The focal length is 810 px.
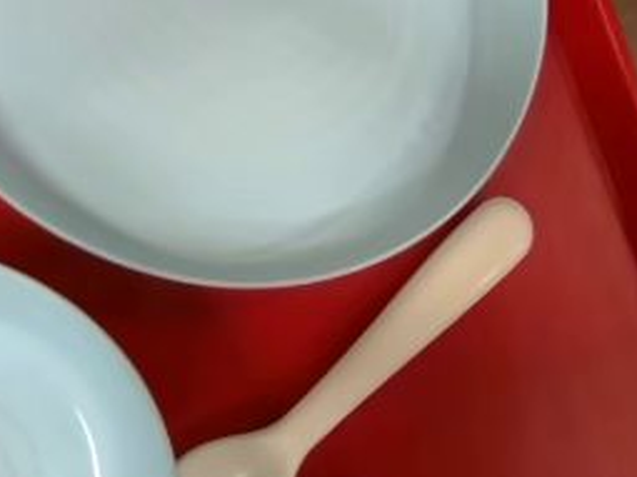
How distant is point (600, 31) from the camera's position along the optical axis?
0.26 metres

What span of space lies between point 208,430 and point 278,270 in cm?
4.9

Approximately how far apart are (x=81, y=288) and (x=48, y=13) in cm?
7.4

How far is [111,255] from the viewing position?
20.5 centimetres

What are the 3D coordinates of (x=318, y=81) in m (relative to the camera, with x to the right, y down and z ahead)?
(0.001, -0.046, 0.245)

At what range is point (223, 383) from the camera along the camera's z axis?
0.23 metres

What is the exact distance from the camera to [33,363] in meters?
0.21

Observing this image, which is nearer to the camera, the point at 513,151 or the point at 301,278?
the point at 301,278

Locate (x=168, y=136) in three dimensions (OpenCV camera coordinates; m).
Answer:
(-0.041, -0.028, 0.232)

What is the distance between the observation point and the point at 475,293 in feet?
0.81

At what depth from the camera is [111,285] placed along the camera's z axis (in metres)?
0.23

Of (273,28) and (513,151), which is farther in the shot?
(513,151)

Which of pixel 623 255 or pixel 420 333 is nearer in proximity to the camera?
pixel 420 333

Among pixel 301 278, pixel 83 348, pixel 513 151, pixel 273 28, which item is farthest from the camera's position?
pixel 513 151

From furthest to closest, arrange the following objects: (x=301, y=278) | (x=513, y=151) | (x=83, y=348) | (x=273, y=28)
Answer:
(x=513, y=151)
(x=273, y=28)
(x=301, y=278)
(x=83, y=348)

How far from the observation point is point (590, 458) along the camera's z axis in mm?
261

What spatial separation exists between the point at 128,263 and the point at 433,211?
8.6 centimetres

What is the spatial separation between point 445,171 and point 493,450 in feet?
0.29

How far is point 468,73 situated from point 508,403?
0.11 m

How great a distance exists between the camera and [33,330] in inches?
7.74

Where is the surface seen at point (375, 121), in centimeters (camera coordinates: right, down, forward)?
(1.8, -3.5, 24.9)

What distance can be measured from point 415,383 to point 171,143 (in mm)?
101

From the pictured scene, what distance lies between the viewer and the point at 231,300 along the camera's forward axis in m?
0.23
